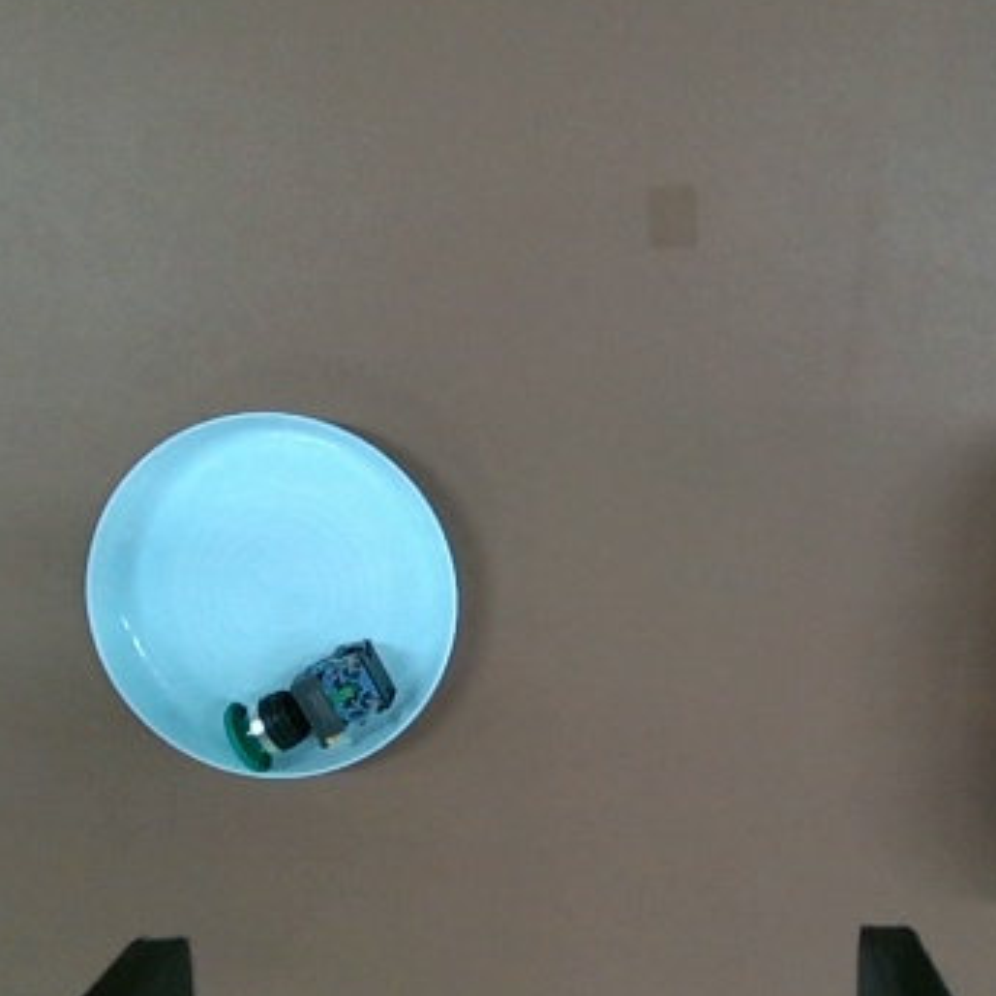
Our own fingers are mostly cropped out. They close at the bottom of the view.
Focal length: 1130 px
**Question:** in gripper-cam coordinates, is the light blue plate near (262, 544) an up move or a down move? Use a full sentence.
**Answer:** In the wrist camera frame, the gripper points at the light blue plate by going up.

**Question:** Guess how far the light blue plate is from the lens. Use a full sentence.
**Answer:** The z-distance from the camera to the light blue plate is 0.568 metres.

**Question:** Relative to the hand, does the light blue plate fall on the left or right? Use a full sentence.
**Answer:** Horizontally, the light blue plate is offset from the gripper to the left.

